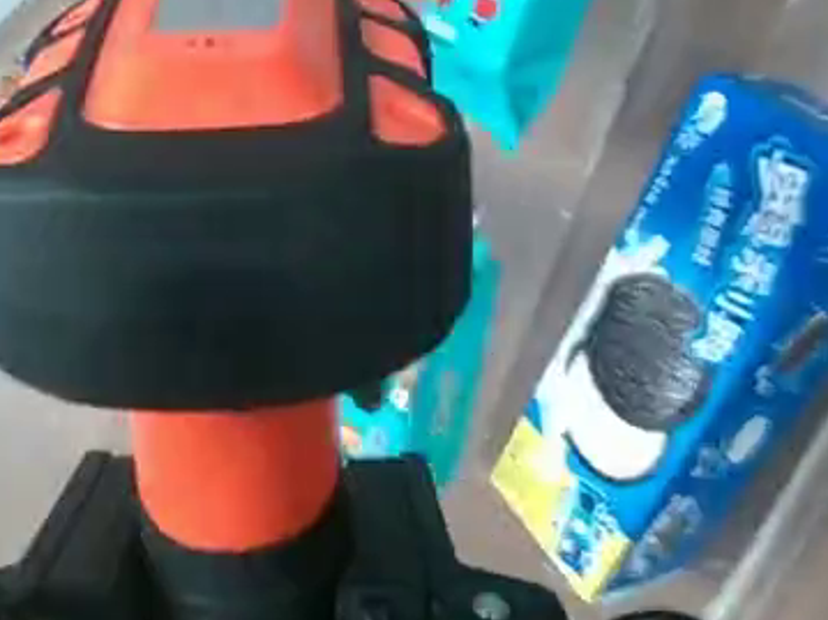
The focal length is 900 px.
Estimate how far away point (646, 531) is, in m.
0.294
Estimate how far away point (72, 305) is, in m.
0.083
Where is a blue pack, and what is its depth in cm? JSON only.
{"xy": [776, 229], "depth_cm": 25.2}
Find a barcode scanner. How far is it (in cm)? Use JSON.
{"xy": [217, 187], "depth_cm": 8.0}
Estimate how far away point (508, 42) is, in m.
0.284
